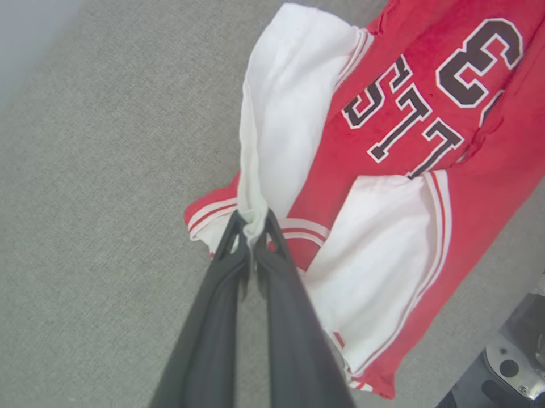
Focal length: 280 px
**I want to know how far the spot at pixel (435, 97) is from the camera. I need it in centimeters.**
22.0 centimeters.

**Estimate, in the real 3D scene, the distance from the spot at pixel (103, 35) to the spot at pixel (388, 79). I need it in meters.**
0.279 meters.

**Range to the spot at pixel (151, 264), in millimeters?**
232 millimeters.

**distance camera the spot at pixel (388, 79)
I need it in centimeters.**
22.3 centimeters.

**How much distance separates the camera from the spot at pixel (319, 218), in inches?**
8.7 inches.

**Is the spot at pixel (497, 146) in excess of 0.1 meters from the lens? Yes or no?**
Yes.

